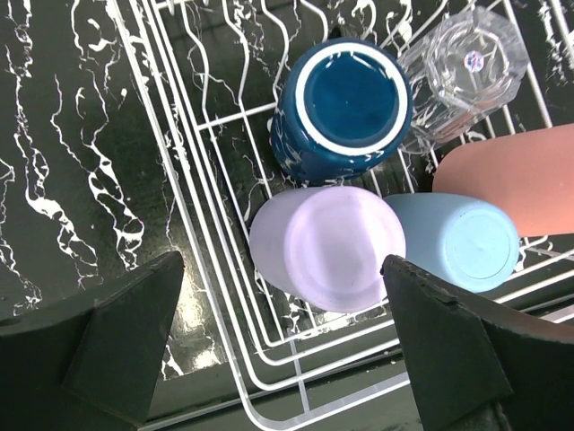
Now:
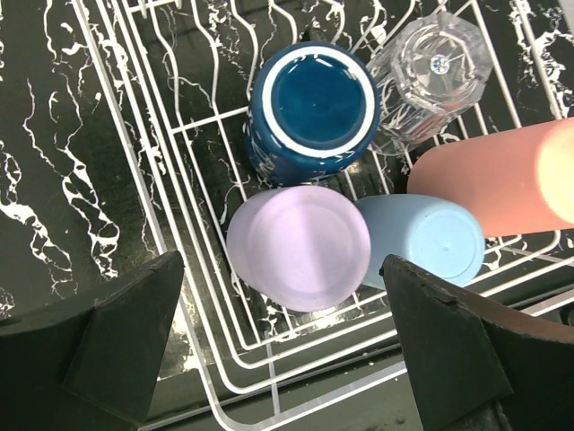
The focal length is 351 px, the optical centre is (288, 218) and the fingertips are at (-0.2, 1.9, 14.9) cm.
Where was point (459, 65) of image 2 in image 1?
[493, 63]
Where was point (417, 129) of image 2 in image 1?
[447, 127]
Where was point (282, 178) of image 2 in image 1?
[309, 175]
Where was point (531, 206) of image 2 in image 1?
[569, 207]
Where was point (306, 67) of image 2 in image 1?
[341, 64]
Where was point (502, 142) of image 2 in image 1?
[539, 140]
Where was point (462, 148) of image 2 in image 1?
[492, 146]
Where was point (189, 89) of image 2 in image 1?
[214, 85]
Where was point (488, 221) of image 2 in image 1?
[520, 221]
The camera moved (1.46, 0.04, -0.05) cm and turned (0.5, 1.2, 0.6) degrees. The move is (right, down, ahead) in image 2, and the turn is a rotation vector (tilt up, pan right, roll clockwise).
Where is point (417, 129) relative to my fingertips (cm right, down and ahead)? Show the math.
Match in image 1: (447, 127)
Lens distortion: small
With the camera's turn undone = (447, 127) rotated by (-0.5, -1.2, -0.6) degrees = (437, 129)
Parallax in x = 437 - 417 = 20 px
Pixels from centre = 437 - 288 = 149 px
Depth = (focal length · move right - pixels from centre · move ahead) / parallax = (351 · 1.46 - 149 · (-0.05)) / 20 = (512.46 - (-7.45)) / 20 = 519.91 / 20 = 26.0 cm
Right of the camera = (x - centre x) · depth / focal length = (417 - 288) · 26.0 / 351 = 9.6 cm
Down from the camera = (y - centre y) · depth / focal length = (129 - 218) · 26.0 / 351 = -6.6 cm
Offset = (right, down, depth) - fingertips = (9.6, -6.6, 26.0) - (-0.2, 1.9, 14.9) = (9.8, -8.5, 11.1) cm
Would closing now pinch that exact spot? no
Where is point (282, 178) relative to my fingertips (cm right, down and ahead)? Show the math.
Match in image 1: (309, 175)
Lens distortion: small
With the camera's turn undone = (309, 175) rotated by (-0.5, -1.2, -0.6) degrees = (301, 178)
Parallax in x = 301 - 282 = 19 px
Pixels from centre = 301 - 288 = 13 px
Depth = (focal length · move right - pixels from centre · move ahead) / parallax = (351 · 1.46 - 13 · (-0.05)) / 19 = (512.46 - (-0.65)) / 19 = 513.11 / 19 = 27.0 cm
Right of the camera = (x - centre x) · depth / focal length = (282 - 288) · 27.0 / 351 = -0.5 cm
Down from the camera = (y - centre y) · depth / focal length = (178 - 218) · 27.0 / 351 = -3.1 cm
Offset = (right, down, depth) - fingertips = (-0.5, -3.1, 27.0) - (-0.2, 1.9, 14.9) = (-0.3, -5.0, 12.1) cm
Would closing now pinch that exact spot? no
